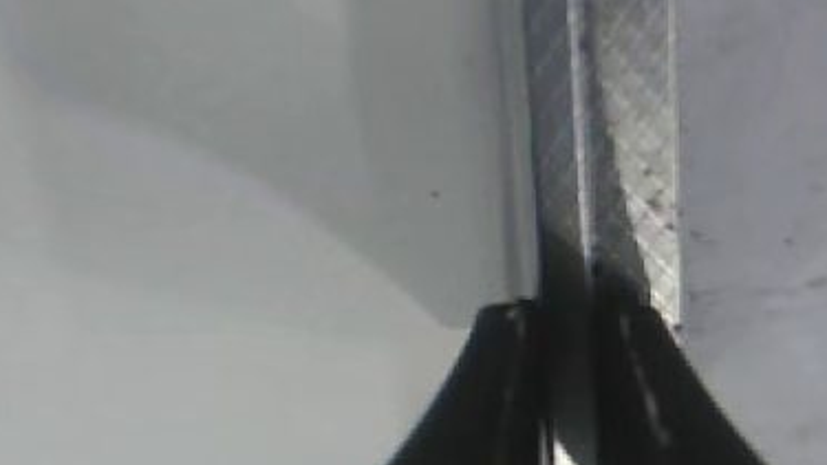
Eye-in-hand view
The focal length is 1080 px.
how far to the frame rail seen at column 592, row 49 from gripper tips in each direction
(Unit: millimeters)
Shift 2 mm to the right, 42 mm up and 5 mm forward.
